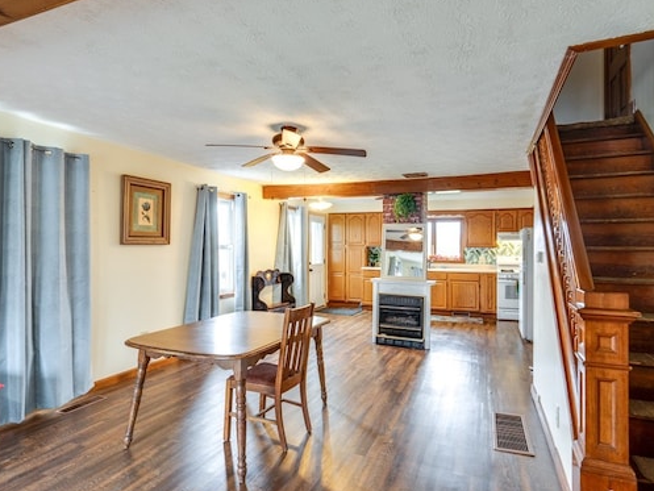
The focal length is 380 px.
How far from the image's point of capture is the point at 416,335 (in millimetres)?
5259

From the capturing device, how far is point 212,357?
2.26 m

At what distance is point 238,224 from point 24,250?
272 cm

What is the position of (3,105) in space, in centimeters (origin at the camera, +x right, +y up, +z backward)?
(-230, 99, -280)

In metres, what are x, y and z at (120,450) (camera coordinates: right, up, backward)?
(-1.35, -1.35, -2.58)

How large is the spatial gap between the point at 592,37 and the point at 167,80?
2.22 m

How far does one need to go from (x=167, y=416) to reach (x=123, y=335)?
122 centimetres

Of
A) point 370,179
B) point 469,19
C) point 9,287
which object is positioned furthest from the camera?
point 370,179

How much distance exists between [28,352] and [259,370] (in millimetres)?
1745

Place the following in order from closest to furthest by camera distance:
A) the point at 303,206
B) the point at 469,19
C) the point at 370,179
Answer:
the point at 469,19 → the point at 370,179 → the point at 303,206

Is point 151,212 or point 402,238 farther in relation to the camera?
point 402,238

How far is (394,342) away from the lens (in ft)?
17.6

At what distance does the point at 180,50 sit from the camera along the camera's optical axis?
6.24ft

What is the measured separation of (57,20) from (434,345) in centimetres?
512

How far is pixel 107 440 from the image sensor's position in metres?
2.73

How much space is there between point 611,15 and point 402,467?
2572mm

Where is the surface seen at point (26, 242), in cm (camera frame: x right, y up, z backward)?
(-221, 2, -291)

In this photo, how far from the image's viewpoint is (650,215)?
8.81 ft

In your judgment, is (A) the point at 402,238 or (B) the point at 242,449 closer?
(B) the point at 242,449

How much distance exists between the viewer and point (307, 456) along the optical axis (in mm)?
2508

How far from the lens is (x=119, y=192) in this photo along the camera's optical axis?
12.7 feet

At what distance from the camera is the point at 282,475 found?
229cm

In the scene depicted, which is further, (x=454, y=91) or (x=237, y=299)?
(x=237, y=299)
